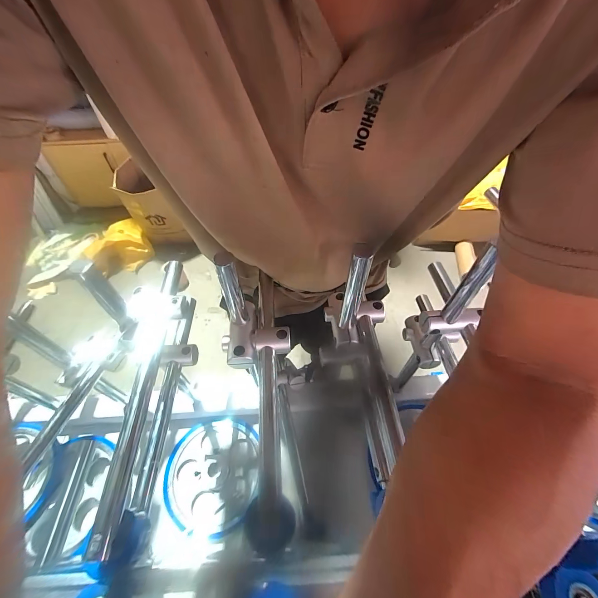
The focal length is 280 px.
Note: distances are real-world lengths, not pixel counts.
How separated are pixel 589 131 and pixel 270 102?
0.150 meters

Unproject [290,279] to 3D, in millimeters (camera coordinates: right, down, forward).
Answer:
(-15, -29, 394)

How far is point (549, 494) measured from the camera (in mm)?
147

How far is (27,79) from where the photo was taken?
0.118 meters

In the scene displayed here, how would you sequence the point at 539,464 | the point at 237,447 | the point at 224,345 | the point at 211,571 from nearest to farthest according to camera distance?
the point at 539,464 → the point at 224,345 → the point at 211,571 → the point at 237,447

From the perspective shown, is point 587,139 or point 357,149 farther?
point 357,149

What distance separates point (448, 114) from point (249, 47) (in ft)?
0.354

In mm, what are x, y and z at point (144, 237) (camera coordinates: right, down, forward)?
(-949, -379, 1665)

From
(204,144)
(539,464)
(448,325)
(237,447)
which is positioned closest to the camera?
(539,464)

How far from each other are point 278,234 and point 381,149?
13.3 centimetres

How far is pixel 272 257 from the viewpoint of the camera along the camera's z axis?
32.5 cm

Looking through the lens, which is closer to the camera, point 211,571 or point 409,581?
point 409,581

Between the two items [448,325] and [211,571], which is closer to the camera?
[448,325]

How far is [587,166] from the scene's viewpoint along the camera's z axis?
0.118 metres

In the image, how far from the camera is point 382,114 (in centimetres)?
14.7

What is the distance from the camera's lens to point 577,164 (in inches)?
4.74

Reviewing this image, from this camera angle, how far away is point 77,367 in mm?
430

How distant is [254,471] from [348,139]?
590 mm

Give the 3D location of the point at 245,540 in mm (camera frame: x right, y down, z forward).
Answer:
(-94, 407, 488)

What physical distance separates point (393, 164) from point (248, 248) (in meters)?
0.177

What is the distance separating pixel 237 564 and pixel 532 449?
51.7 cm

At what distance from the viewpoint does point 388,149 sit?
0.539 feet

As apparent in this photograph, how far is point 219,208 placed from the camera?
0.234 metres
